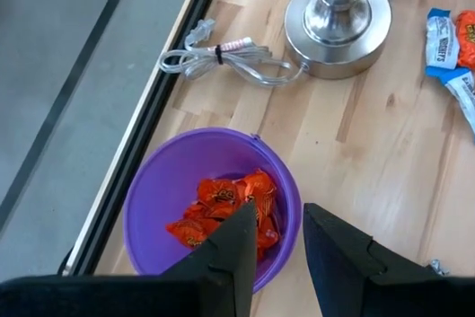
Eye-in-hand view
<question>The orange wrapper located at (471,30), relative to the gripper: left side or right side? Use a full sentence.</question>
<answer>Relative to my fingers, the orange wrapper located at (471,30) is on my right.</answer>
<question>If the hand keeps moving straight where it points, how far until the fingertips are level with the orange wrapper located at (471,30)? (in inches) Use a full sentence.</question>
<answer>Along where the gripper points, the separation between its tips and the orange wrapper located at (471,30) is 10.6 inches.</answer>
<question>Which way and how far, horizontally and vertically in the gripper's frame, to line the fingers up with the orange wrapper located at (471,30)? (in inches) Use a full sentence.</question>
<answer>The in-plane displacement from the gripper axis to the orange wrapper located at (471,30) amounts to 9.4 inches to the right and 3.5 inches up.</answer>
